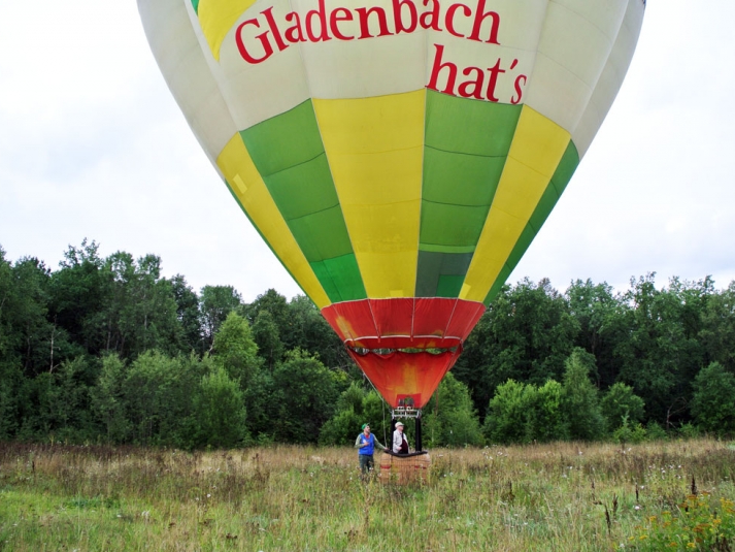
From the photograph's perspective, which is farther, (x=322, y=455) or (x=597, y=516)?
(x=322, y=455)

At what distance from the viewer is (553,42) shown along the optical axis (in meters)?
7.35

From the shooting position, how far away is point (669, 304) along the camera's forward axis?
134ft

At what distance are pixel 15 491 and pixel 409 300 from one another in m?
5.35

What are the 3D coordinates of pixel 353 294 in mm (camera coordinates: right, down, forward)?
(-181, 233, 7787)

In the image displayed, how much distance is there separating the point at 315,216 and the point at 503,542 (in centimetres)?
448

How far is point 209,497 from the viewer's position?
681 cm

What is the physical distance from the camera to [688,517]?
13.8 ft

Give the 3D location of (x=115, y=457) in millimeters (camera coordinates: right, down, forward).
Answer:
(-4716, 3402, 11653)

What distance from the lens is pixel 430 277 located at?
759 cm

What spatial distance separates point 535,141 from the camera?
7.67m

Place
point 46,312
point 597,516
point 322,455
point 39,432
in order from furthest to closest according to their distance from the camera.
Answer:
point 46,312
point 39,432
point 322,455
point 597,516

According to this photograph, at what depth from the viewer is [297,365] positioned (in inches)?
1169

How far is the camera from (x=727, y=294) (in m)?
38.4

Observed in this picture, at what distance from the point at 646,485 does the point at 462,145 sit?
168 inches

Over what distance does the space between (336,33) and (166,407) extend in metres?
21.9

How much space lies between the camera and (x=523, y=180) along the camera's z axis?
25.5 ft

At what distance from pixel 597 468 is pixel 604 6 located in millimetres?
6040

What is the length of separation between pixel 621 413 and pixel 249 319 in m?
27.8

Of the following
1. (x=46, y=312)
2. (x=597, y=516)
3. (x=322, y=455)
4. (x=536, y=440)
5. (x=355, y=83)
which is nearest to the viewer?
(x=597, y=516)

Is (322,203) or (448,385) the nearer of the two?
(322,203)

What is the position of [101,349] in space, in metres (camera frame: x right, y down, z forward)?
(-16.43, 4.52, 38.41)

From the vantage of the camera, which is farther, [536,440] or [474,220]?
[536,440]
